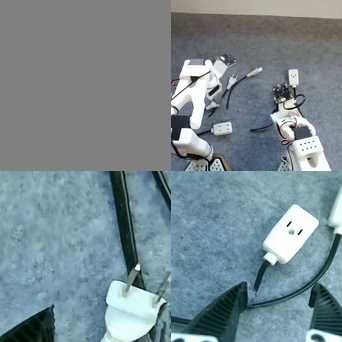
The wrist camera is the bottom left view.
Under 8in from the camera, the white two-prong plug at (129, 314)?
Yes
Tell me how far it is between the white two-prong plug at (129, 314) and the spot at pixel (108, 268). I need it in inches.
0.8in
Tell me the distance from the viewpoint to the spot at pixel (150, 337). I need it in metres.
0.159m
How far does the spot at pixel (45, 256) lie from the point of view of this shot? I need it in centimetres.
14.5cm
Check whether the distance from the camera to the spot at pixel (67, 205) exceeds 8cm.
Yes
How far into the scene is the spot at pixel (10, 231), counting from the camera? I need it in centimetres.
14.1cm
